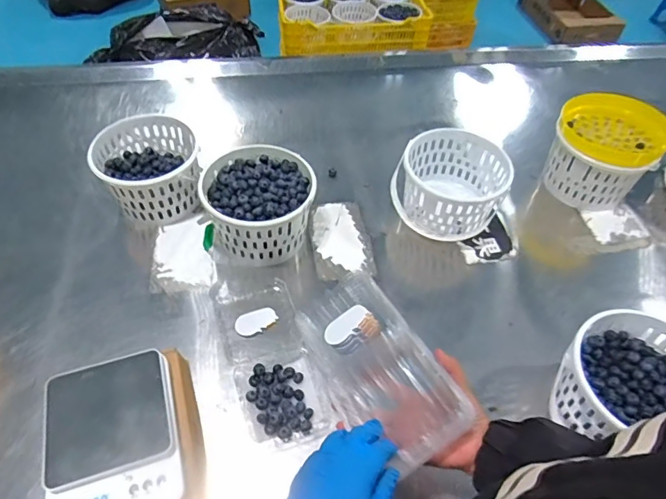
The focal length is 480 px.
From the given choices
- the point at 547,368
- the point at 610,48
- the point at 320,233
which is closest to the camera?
the point at 547,368

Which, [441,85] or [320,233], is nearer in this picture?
[320,233]

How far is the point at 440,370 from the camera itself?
0.495 metres

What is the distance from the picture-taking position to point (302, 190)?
777mm

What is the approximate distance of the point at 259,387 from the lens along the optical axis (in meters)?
0.644

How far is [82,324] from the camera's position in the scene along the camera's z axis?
2.360 ft

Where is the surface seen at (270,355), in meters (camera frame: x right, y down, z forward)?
(-0.088, 0.150, 0.685)

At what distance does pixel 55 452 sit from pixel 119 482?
0.078m

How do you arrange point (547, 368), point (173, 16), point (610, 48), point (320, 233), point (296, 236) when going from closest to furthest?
point (547, 368)
point (296, 236)
point (320, 233)
point (610, 48)
point (173, 16)

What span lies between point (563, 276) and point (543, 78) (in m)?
0.743

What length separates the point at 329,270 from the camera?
0.805 m

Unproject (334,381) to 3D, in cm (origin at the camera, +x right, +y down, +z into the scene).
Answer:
(0.1, 14.7, 53.8)

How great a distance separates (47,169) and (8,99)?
1.321 ft

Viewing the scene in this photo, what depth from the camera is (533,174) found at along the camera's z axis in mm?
1042

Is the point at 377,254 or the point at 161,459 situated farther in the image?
the point at 377,254

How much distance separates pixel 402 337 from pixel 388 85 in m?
0.807

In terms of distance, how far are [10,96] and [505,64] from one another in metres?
1.269

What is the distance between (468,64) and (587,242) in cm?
62.2

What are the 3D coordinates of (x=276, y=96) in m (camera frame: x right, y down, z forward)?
(-0.135, -0.364, 1.149)

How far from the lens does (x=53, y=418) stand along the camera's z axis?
54.8 centimetres

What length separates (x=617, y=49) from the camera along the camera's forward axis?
1320 mm

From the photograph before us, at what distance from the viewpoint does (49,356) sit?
2.237ft

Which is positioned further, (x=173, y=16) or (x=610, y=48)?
(x=173, y=16)
